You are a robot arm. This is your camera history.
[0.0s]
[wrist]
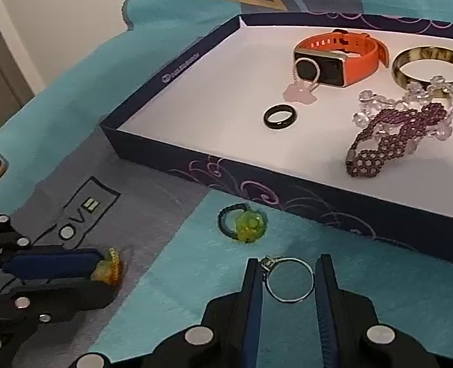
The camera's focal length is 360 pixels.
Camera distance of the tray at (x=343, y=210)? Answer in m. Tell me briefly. Approximately 0.145 m.
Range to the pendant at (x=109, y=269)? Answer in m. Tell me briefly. 0.181 m, roughly.
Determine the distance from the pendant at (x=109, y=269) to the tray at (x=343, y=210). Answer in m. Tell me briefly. Roughly 0.124 m.
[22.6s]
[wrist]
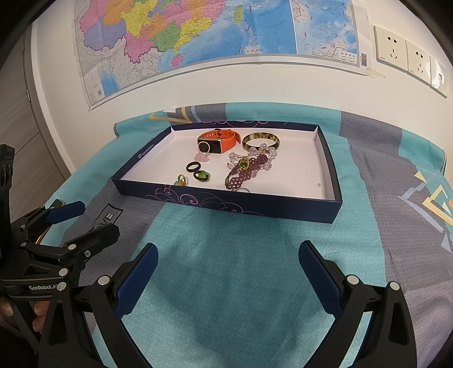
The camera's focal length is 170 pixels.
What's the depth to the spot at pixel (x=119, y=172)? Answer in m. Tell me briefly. It's about 0.233 m away.
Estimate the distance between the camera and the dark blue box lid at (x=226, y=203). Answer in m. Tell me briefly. I'd say 0.174 m.
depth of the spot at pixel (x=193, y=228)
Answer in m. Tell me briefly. Around 0.175 m.
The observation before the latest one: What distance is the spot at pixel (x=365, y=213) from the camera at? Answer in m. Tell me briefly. Looks like 0.137 m.
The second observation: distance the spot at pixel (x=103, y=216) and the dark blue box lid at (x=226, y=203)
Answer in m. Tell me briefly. It's about 0.188 m.
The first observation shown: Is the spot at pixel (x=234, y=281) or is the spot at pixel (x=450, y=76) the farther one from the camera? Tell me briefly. the spot at pixel (x=450, y=76)
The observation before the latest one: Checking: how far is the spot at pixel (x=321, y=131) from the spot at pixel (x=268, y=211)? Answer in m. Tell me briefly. About 0.064 m.
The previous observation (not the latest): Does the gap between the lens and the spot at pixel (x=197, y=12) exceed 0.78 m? no
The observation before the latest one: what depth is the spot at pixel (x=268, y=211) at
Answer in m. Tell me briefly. It's about 0.184 m away.
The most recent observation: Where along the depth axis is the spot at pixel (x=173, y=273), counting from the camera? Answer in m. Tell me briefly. Depth: 0.141 m.
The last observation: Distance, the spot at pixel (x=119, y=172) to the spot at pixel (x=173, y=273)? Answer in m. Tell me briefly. ~0.186 m
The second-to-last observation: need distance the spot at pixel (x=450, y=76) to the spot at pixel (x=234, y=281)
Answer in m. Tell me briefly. They're about 0.204 m apart.
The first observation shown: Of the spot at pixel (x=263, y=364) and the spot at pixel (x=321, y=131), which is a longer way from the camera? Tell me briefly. The spot at pixel (x=321, y=131) is farther.
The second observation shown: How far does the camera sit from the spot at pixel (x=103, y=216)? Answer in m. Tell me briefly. It's roughly 0.208 m from the lens.
